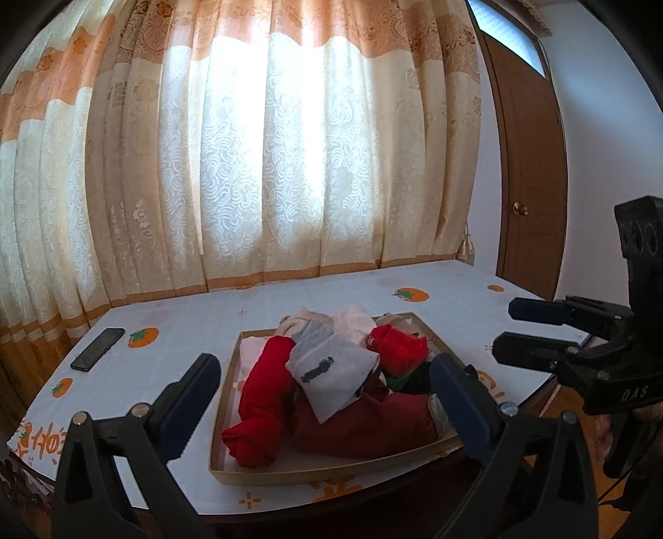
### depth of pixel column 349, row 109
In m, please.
0.469 metres

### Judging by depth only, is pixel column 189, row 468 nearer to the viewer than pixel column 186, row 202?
yes

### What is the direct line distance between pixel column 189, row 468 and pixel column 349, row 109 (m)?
0.667 metres

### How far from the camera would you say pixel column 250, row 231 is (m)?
0.562 metres

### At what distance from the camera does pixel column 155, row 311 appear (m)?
0.497 metres

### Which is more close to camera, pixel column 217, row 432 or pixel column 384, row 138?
pixel column 217, row 432

